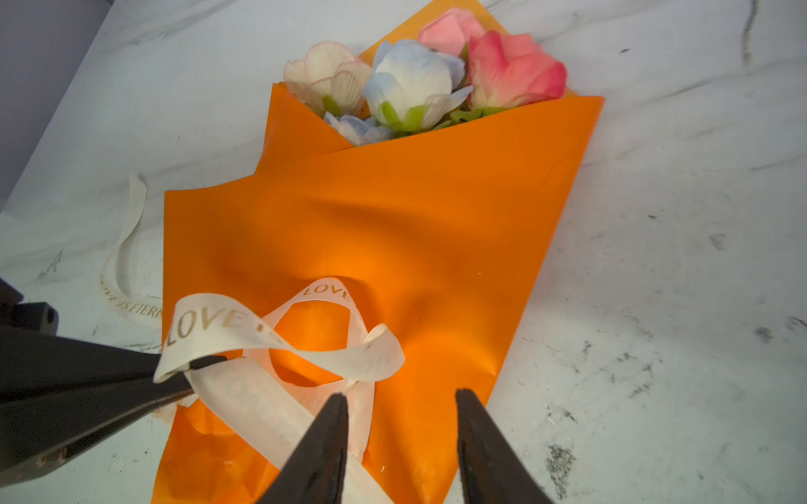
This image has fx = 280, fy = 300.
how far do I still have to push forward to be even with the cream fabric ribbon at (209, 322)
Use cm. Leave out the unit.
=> 2.2
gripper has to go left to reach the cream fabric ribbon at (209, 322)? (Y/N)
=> Y.
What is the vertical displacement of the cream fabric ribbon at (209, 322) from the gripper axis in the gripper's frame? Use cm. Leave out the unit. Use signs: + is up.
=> 1.5
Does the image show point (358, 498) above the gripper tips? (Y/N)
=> N.
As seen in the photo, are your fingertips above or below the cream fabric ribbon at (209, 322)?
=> Below.
